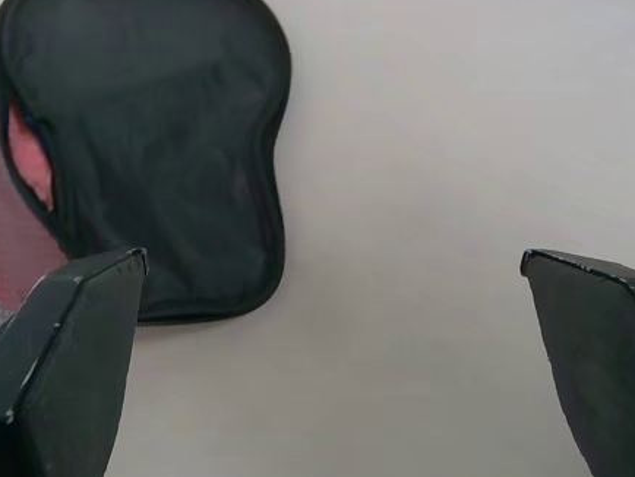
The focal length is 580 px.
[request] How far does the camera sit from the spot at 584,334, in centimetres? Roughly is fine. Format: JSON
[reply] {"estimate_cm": 9}
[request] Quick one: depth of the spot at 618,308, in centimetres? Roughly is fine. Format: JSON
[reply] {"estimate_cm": 8}
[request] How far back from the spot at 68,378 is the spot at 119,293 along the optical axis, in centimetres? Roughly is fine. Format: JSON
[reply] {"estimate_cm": 2}
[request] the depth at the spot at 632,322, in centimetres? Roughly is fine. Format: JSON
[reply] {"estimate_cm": 8}
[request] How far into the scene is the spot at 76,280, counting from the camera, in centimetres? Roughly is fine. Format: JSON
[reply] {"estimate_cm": 8}
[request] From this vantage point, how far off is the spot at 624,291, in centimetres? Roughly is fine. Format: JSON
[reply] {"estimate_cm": 8}
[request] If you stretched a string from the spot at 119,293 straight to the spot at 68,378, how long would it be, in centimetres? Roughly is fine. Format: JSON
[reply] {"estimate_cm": 2}
